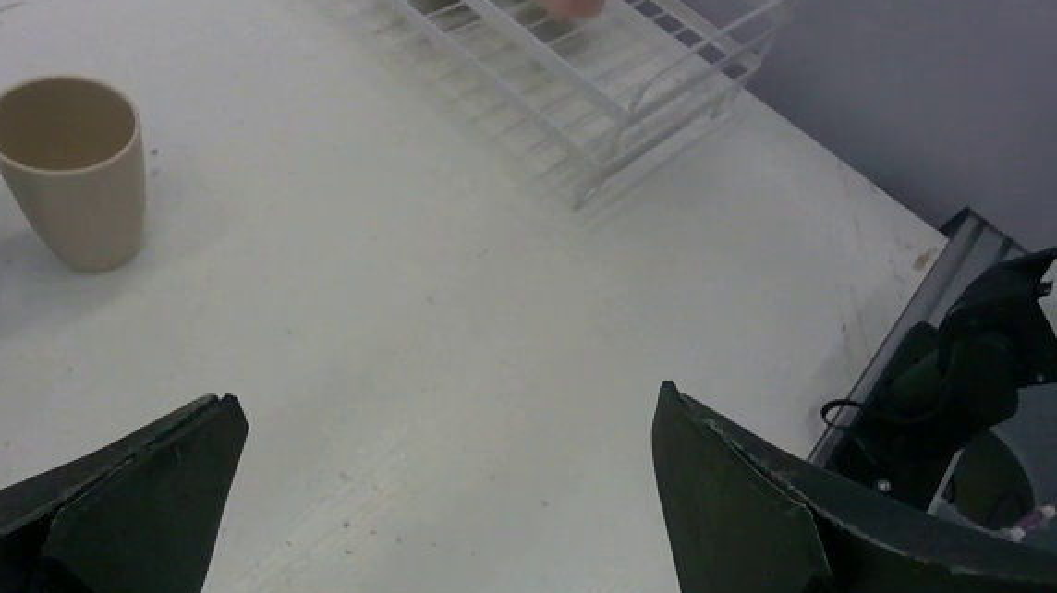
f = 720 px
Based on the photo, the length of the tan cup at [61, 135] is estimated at 4.5 inches.
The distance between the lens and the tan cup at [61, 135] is 16.9 inches.
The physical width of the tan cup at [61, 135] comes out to 3.0 inches.
